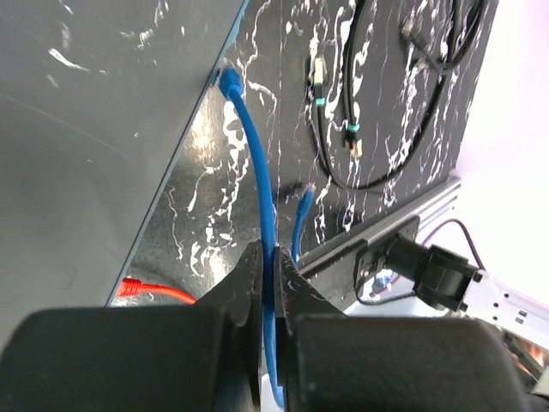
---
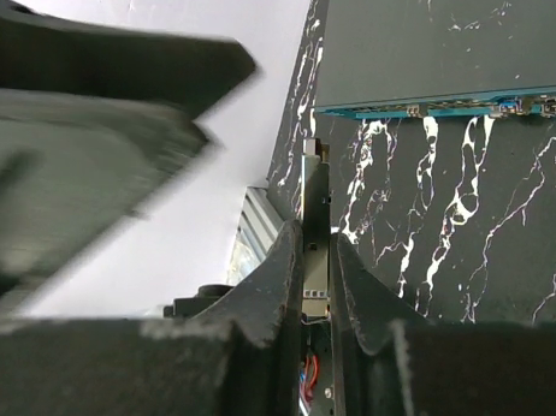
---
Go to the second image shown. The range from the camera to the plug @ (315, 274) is 0.14 meters.
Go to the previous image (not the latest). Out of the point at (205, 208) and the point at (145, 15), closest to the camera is the point at (145, 15).
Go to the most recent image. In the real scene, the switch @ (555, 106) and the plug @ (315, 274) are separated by 0.17 meters, point to point.
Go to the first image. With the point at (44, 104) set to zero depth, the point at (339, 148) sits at 0.24 meters.
